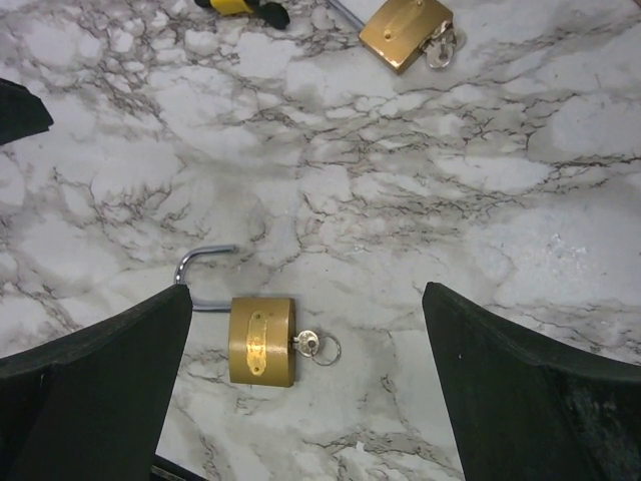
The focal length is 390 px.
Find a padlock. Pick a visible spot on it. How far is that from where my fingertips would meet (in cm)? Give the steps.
Where the fingertips would meet: pixel (307, 294), depth ≈ 14.9 cm
Padlock: pixel (265, 341), depth ≈ 29.7 cm
Ahead = object depth - fingertip depth = 29.7 - 14.9 = 14.8 cm
Right of the fingertips ≈ -3.7 cm
Down from the fingertips ≈ 5.5 cm
Distance = sqrt(ahead^2 + right^2 + down^2) = sqrt(14.8^2 + (-3.7)^2 + 5.5^2) = 16.2 cm
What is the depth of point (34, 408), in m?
0.069
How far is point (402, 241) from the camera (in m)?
0.293
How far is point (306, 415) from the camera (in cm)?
30.1
